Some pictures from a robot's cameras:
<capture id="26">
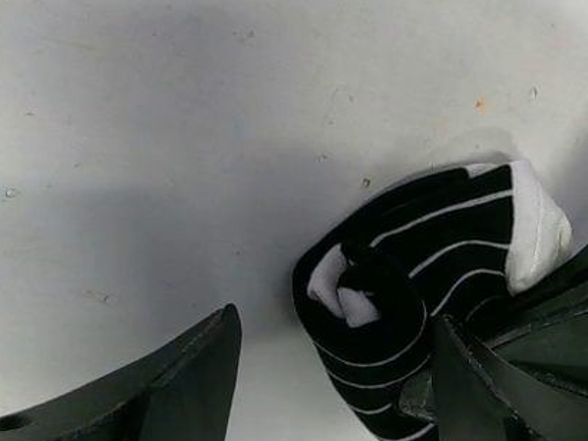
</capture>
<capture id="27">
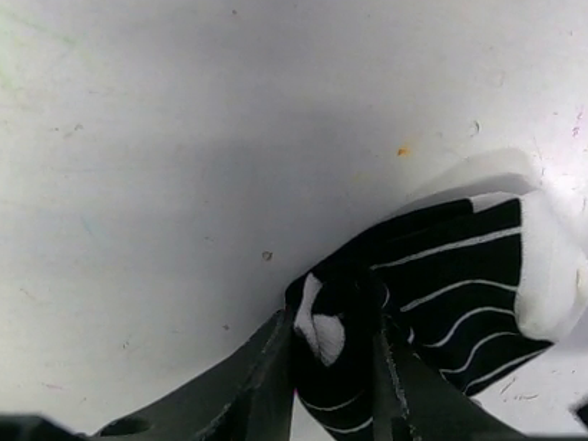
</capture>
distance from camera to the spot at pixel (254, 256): 14.3 centimetres
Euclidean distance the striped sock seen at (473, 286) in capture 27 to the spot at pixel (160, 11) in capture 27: 10.2 centimetres
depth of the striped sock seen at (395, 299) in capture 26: 15.6 centimetres
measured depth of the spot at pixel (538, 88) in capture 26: 17.5 centimetres
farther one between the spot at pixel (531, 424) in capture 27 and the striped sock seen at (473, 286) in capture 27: the spot at pixel (531, 424) in capture 27
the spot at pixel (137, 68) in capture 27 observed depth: 11.5 centimetres
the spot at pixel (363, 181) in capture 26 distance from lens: 16.2 centimetres
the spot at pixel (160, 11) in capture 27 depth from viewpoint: 11.1 centimetres
